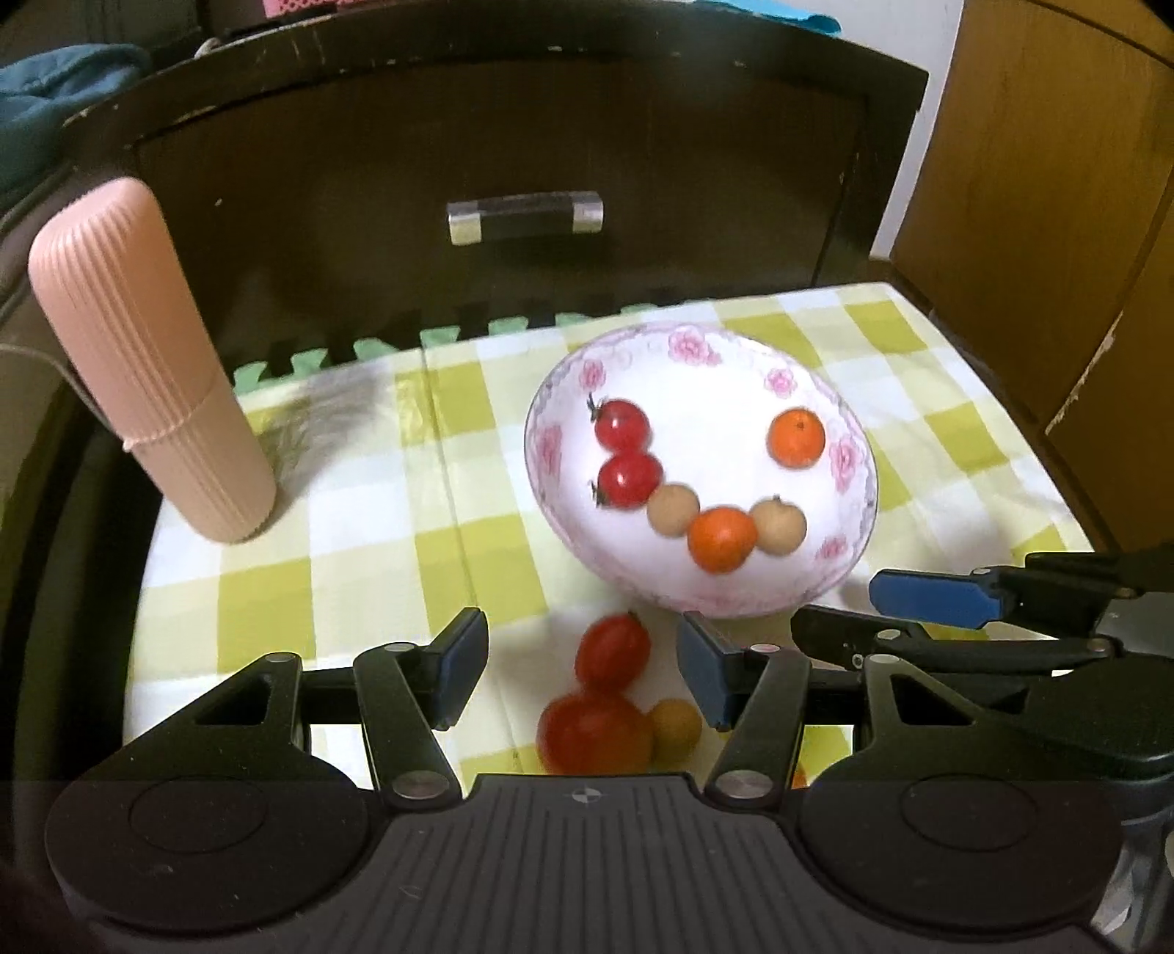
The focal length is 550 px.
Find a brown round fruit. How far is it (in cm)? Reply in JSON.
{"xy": [674, 505], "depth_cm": 25.0}
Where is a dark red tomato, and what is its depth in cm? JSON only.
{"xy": [613, 650], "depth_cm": 21.5}
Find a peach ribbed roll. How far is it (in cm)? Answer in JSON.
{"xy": [165, 359], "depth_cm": 15.8}
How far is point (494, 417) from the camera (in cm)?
30.9
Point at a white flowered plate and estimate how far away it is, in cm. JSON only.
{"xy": [711, 389], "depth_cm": 31.6}
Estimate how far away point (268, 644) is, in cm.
22.2
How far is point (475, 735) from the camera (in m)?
0.211
